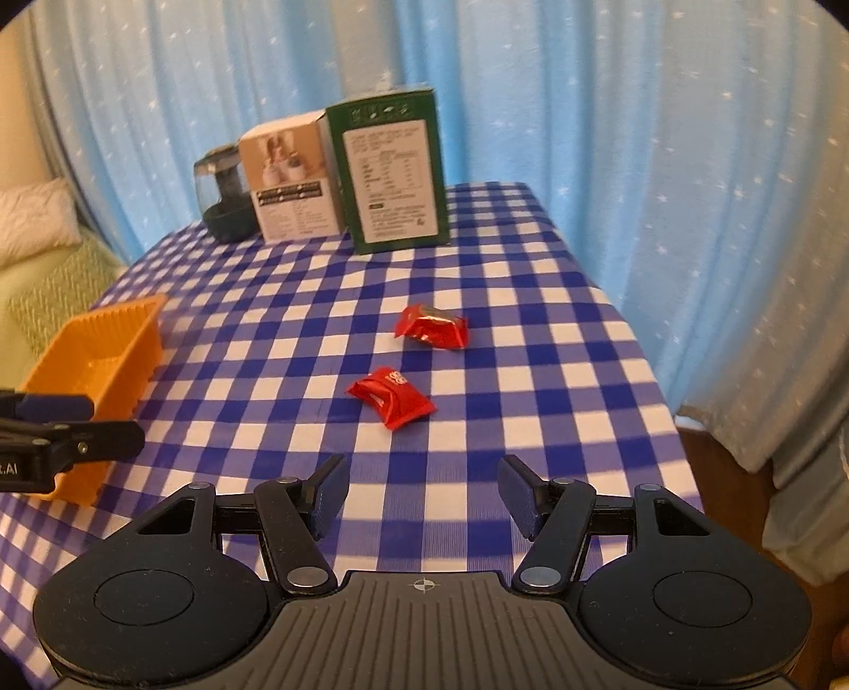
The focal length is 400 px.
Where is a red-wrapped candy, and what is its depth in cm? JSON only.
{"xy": [384, 389], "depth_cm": 30.0}
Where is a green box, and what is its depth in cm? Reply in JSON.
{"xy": [384, 137], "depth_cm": 40.1}
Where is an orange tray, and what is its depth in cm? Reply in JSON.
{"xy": [104, 355], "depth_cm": 41.8}
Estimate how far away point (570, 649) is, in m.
0.04
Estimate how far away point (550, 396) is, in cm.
30.9
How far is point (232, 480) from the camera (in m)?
0.28
